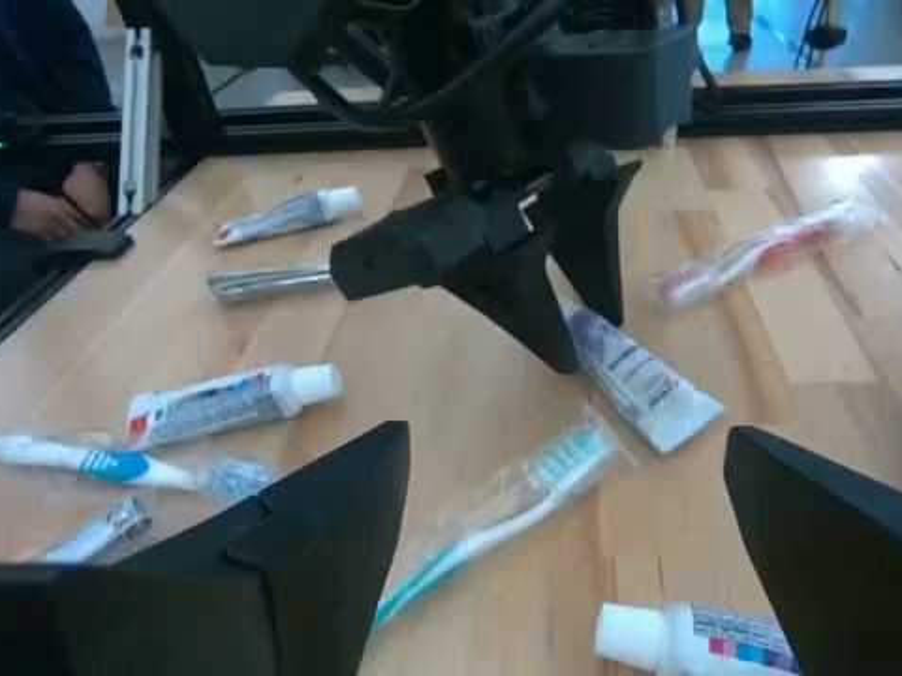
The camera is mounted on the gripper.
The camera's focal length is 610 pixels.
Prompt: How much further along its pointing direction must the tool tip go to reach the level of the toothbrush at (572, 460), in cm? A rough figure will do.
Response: Roughly 11 cm

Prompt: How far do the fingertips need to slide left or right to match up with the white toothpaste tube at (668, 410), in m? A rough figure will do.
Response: 0.05 m right

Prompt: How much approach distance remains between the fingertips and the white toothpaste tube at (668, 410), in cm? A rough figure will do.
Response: Roughly 14 cm

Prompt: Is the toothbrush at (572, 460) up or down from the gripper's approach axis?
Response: Down

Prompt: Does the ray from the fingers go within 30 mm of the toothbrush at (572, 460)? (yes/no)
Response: No

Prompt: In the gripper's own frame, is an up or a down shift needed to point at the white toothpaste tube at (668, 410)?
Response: Down

